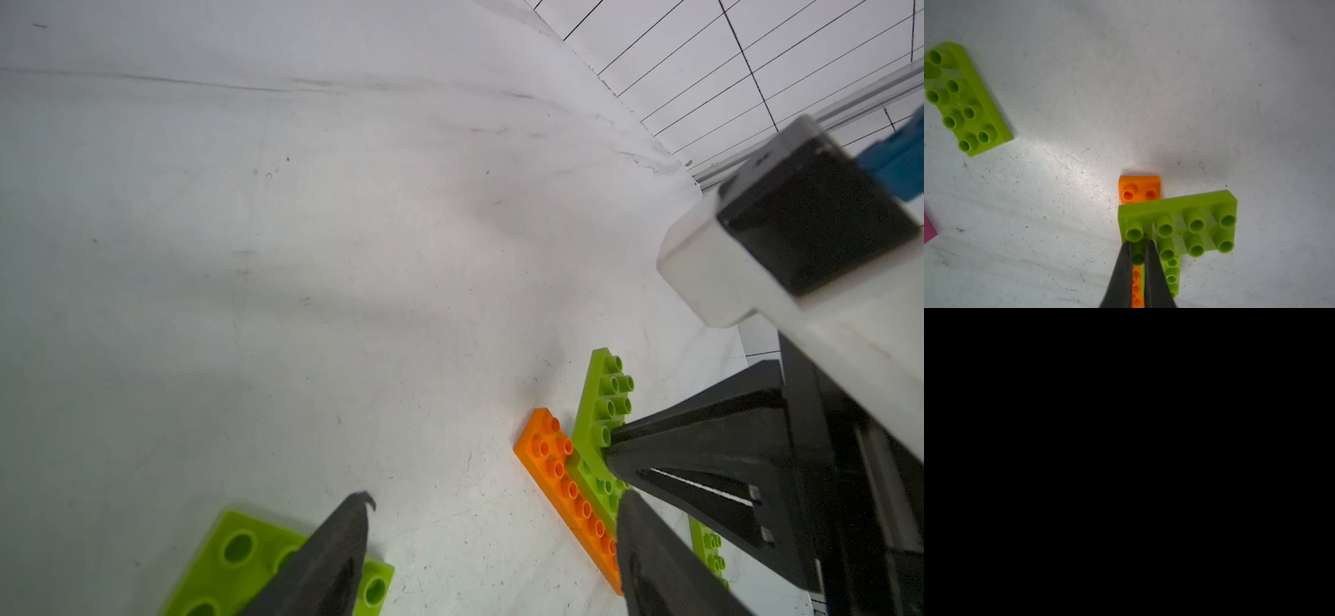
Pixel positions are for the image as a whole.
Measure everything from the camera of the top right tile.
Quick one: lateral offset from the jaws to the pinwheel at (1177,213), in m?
0.020 meters to the right.
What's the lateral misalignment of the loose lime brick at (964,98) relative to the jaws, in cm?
11.7 centimeters to the left.
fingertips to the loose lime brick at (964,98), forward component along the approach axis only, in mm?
54 millimeters.
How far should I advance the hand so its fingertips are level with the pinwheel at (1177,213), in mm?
7 millimeters.
